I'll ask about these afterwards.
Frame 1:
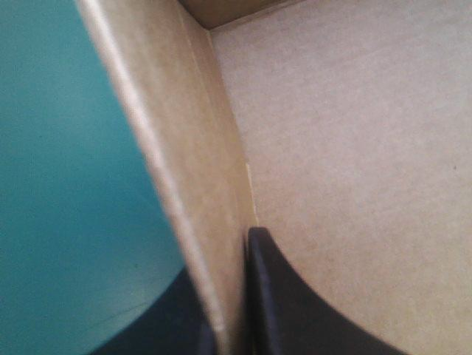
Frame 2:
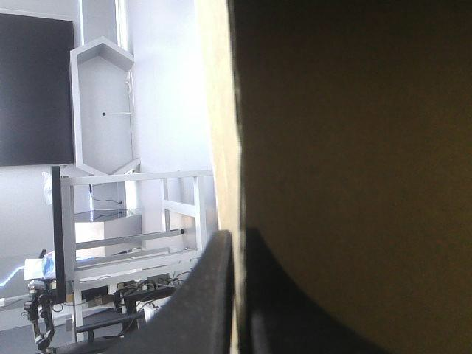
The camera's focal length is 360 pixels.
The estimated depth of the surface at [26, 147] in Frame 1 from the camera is 0.24 meters.
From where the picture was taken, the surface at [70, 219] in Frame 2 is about 2.35 meters away.
